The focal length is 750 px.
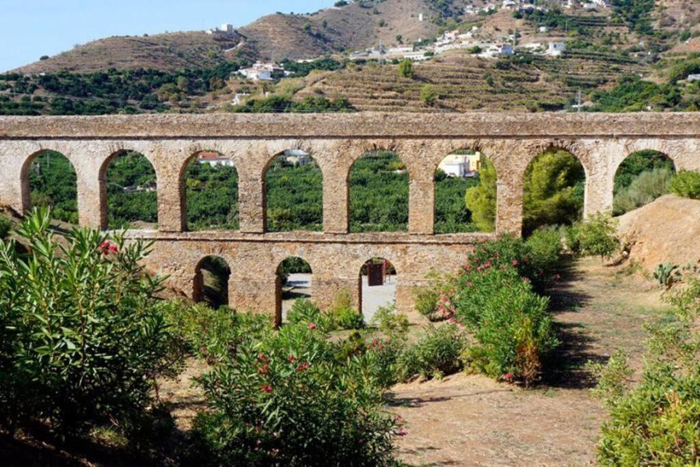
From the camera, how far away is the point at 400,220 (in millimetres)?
32656

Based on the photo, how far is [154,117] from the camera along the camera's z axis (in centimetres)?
1756

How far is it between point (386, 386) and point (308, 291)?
19.4 m

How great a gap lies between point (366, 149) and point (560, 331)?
23.1ft

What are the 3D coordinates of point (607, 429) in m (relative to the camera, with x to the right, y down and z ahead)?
(1.92, 1.46, 5.61)

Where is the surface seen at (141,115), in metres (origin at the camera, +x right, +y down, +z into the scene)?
(-4.88, -2.76, 17.59)

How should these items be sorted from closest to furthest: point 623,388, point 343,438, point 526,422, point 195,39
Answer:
1. point 343,438
2. point 623,388
3. point 526,422
4. point 195,39

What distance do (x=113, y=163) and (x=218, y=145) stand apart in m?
25.3

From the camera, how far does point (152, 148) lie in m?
17.7

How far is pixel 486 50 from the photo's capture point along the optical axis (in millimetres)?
61938

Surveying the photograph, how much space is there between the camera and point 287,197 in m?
35.5

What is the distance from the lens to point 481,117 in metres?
16.8

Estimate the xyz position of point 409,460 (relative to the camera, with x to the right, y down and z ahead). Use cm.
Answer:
(59, 227, 749)

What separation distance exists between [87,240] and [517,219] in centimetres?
1312

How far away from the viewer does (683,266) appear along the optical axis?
13461 millimetres

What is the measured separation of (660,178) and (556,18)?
188ft

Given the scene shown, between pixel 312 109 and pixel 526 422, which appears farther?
pixel 312 109

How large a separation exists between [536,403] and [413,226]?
27.9 ft

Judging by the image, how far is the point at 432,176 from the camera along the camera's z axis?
17.1 metres

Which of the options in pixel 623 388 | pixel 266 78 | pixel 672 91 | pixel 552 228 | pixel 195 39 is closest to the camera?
pixel 623 388

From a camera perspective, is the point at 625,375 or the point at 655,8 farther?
the point at 655,8

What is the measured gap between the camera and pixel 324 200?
57.1ft
